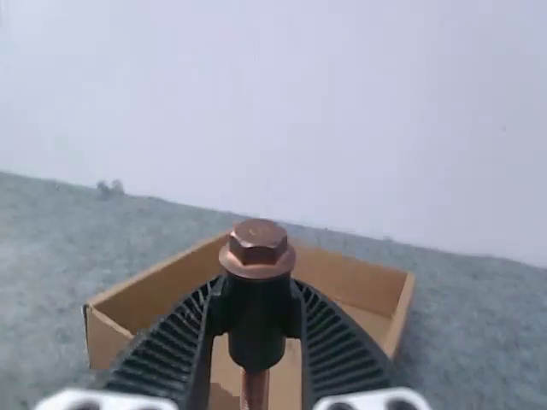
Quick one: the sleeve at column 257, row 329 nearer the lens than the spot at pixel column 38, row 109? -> yes
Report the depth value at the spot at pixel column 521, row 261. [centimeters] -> 39.2 cm
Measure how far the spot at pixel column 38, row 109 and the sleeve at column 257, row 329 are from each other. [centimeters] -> 53.4 cm
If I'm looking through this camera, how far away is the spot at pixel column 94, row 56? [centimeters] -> 46.5 cm
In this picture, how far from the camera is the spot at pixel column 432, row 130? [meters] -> 0.382 m
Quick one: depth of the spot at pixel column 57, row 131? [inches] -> 20.2 in
